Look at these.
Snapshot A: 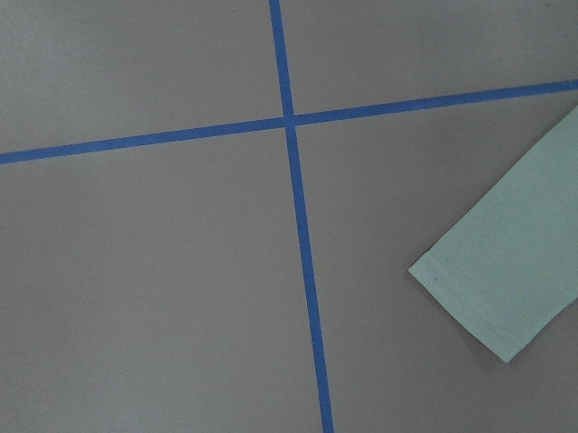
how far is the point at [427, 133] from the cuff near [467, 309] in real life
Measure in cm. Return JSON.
{"value_cm": 16.9}
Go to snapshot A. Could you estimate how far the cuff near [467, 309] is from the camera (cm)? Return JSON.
{"value_cm": 38.7}
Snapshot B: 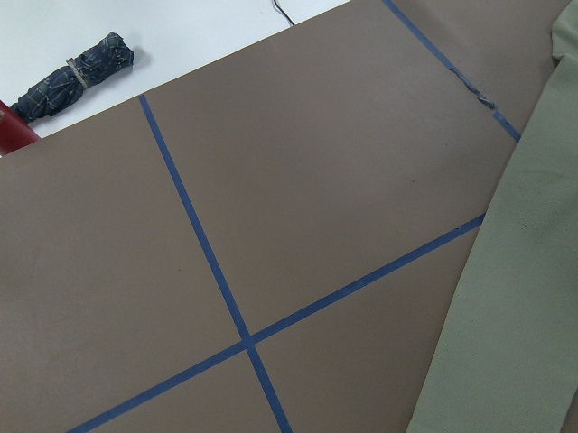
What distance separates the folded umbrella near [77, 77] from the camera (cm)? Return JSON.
{"value_cm": 73.8}
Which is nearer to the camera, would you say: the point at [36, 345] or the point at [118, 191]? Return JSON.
{"value": "point at [36, 345]"}
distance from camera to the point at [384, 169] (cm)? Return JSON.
{"value_cm": 52.0}
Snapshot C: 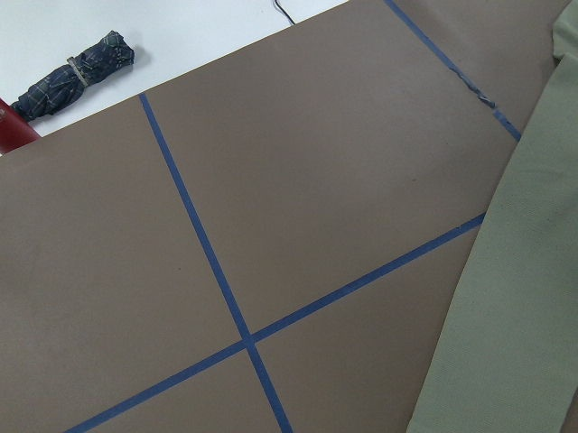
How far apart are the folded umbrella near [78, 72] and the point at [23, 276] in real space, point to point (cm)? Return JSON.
{"value_cm": 40.2}
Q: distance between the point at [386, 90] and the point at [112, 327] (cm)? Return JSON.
{"value_cm": 45.3}
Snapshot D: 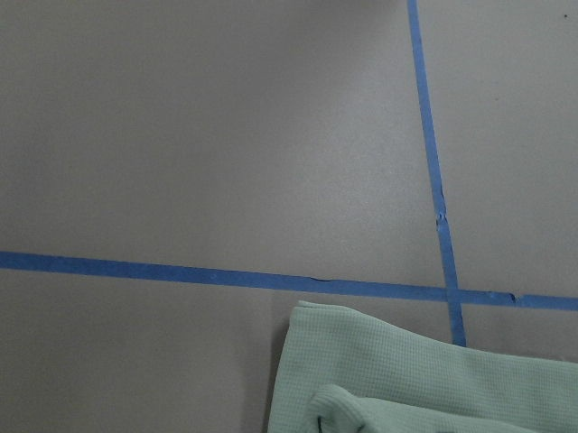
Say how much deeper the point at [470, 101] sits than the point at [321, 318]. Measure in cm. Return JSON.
{"value_cm": 11.8}
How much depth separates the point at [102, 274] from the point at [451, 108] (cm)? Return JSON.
{"value_cm": 11.2}
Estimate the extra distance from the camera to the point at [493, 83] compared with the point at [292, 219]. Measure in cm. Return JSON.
{"value_cm": 9.8}
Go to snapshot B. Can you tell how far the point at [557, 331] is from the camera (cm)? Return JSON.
{"value_cm": 41.8}
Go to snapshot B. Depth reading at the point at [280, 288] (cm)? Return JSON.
{"value_cm": 47.0}
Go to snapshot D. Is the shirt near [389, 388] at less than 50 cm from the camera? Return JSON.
{"value": true}
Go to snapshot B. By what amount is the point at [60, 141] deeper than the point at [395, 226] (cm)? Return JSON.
{"value_cm": 10.9}
